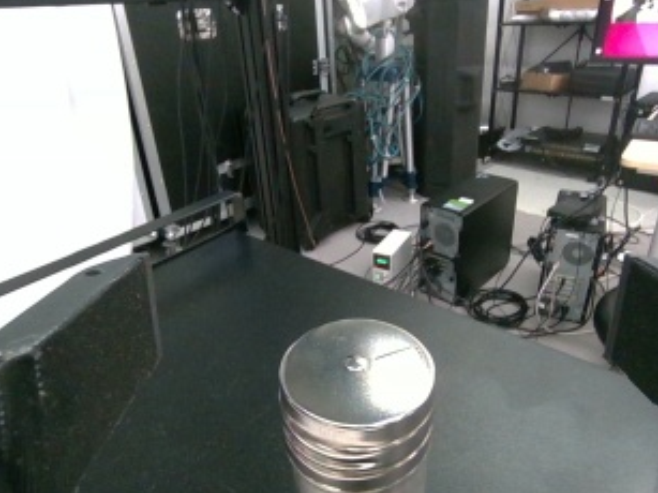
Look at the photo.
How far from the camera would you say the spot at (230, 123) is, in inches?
The spot at (230, 123) sits about 79 inches away.
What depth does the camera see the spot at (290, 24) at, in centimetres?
The camera is 211 centimetres from the spot at (290, 24).
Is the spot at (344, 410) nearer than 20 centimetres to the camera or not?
Yes.
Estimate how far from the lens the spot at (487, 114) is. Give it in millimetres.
Close to 2998 millimetres.
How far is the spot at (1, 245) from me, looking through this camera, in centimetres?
Roughly 149 centimetres.
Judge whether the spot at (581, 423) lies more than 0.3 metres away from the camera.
No.
